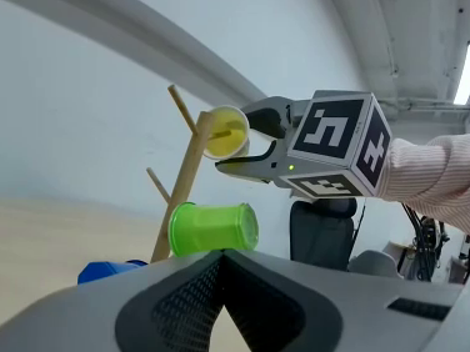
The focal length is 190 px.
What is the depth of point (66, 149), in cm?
56.9
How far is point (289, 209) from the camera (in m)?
1.561
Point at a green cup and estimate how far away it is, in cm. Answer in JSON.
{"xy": [198, 229], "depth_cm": 17.4}
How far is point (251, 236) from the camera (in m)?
0.172
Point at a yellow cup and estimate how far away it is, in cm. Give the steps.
Location: (229, 140)
Endpoints: (225, 158), (233, 107)
Apparent span = sqrt((233 - 225)^2 + (158 - 107)^2) = 52 px
Real span: about 7.0 cm
Distance from the camera = focal length * real span / apparent span = 190 * 7.0 / 52 = 25.6 cm
